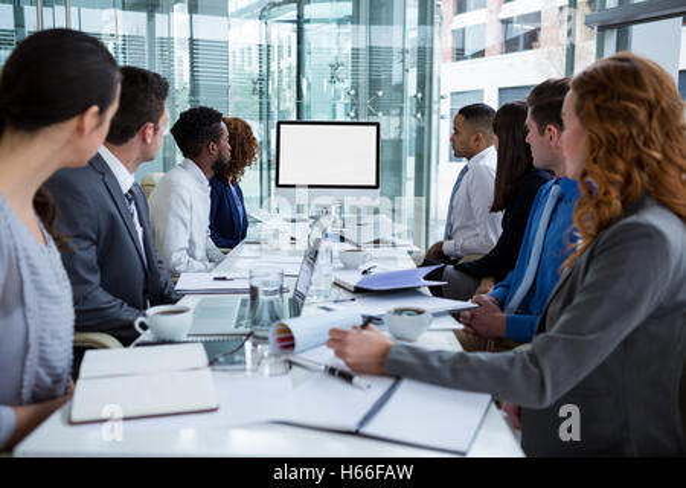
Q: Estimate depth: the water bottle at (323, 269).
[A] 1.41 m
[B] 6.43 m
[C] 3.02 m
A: C
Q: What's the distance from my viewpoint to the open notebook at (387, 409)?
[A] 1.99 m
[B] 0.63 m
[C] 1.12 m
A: A
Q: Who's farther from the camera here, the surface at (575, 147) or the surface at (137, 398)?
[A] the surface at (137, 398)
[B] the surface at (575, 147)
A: B
